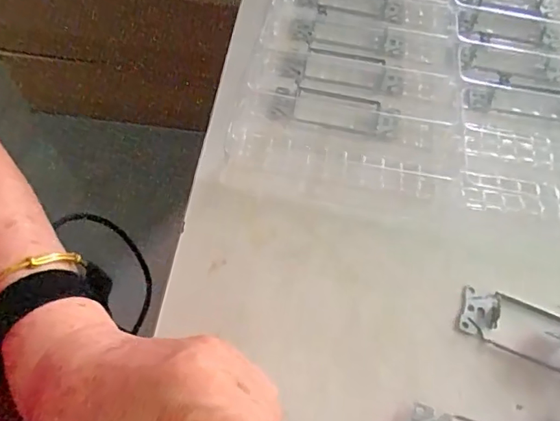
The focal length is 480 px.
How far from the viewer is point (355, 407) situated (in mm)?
282

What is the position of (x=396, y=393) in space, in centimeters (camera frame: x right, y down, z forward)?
(6.8, 10.5, 28.5)

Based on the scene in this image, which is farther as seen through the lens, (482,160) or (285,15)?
(285,15)

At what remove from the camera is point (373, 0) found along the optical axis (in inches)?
17.98

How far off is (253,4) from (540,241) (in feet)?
1.061

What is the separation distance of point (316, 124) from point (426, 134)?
87mm

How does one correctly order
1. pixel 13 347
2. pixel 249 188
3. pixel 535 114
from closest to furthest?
pixel 13 347 < pixel 249 188 < pixel 535 114

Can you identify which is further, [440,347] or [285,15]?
[285,15]

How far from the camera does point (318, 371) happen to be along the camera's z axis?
0.960 feet

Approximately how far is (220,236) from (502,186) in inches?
8.44

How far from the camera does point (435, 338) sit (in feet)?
0.998

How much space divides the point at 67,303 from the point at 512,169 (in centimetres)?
32.5

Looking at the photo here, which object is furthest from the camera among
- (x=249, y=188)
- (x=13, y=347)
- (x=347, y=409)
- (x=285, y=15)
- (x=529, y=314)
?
(x=285, y=15)

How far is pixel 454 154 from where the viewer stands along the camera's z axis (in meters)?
0.376

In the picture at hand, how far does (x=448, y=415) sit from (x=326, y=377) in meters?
0.070

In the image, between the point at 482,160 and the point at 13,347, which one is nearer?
the point at 13,347

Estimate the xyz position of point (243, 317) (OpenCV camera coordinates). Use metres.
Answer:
(-0.022, 0.066, 0.308)

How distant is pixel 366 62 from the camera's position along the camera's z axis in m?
0.421

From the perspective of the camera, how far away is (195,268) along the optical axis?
0.322 metres

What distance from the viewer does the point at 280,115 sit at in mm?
388

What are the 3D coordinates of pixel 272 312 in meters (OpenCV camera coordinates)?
(-0.004, 0.064, 0.310)

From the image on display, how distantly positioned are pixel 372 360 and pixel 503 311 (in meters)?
0.092

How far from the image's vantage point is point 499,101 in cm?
39.5
